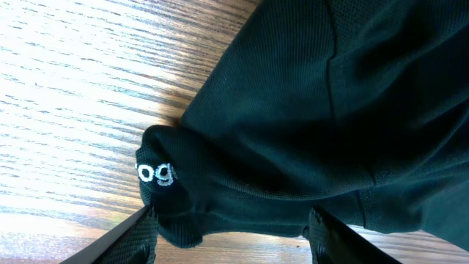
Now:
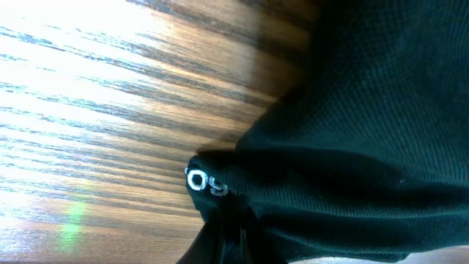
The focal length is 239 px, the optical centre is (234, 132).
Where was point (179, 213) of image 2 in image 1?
hidden
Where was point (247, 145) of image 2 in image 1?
on the gripper
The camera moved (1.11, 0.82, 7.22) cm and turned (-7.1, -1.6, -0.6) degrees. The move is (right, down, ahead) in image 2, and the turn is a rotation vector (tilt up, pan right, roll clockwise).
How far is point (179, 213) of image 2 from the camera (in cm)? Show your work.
In image 1: hidden, so can't triangulate
Depth ≈ 11.7 cm
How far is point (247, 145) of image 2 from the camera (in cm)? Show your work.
In image 1: it moves with the camera, so can't triangulate
Depth ≈ 7.7 cm
